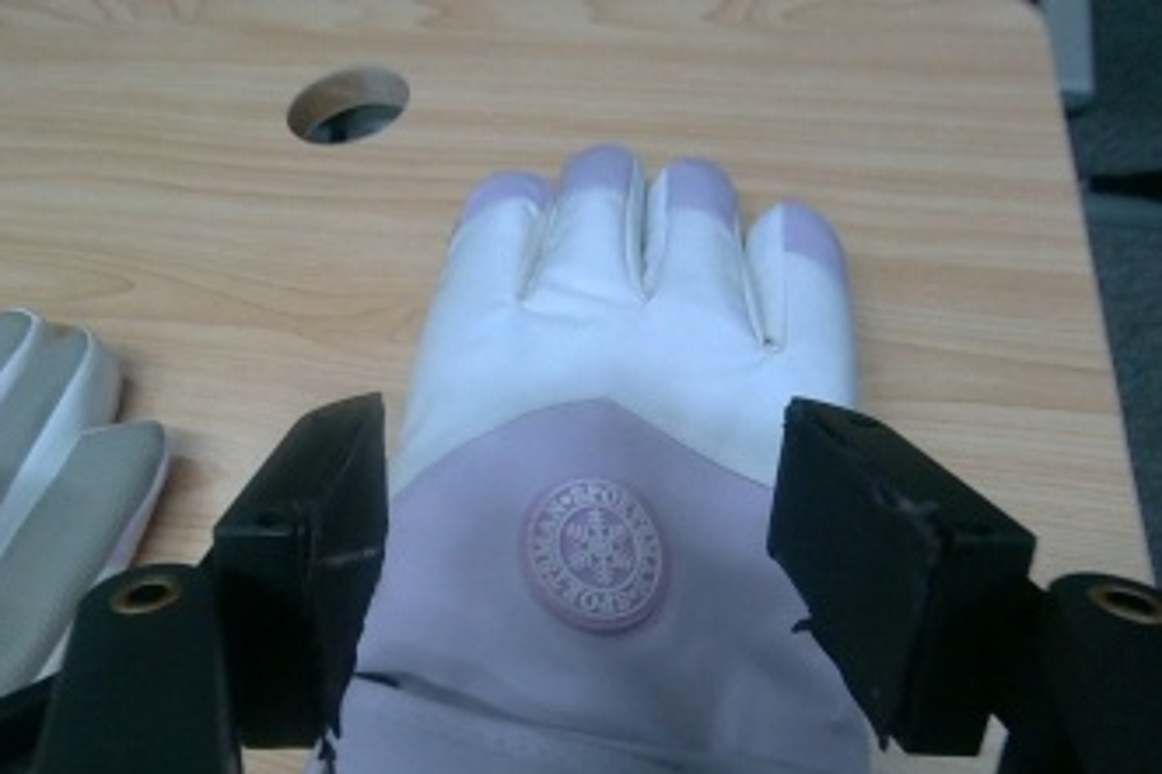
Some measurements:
Q: Suppose the gripper picks items starting from the bottom of the frame and working up. Which of the glove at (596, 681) or the round embossed badge does it pick second?
A: The round embossed badge
Q: If the screen darkens row by row starting at the top, which of the round embossed badge or the glove goes dark first?
A: The round embossed badge
